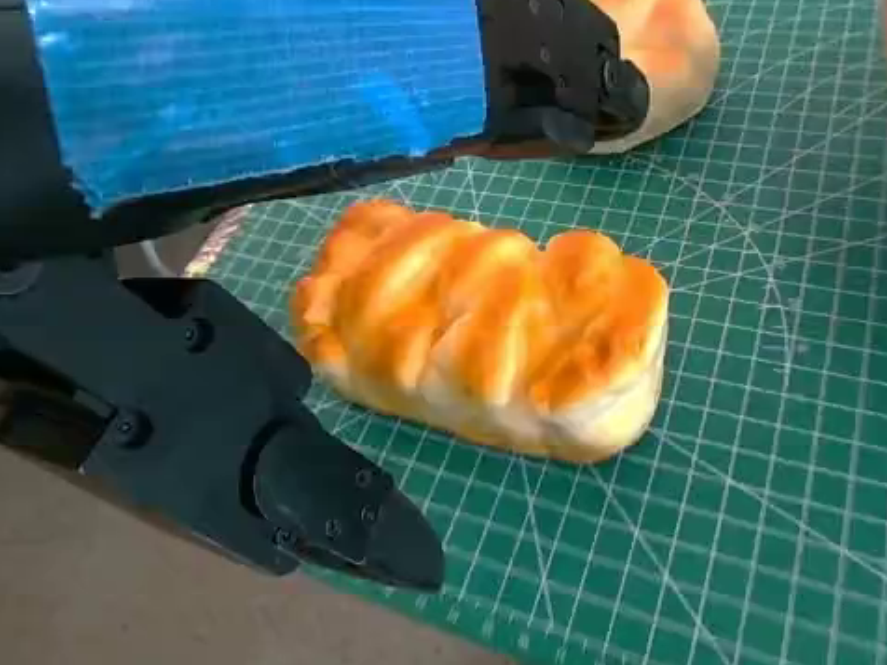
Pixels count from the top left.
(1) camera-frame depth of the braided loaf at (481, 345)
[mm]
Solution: Looks like 188 mm.
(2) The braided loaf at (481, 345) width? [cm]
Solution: Maybe 5.9 cm.
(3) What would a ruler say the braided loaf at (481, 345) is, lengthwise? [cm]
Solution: My estimate is 10.9 cm.
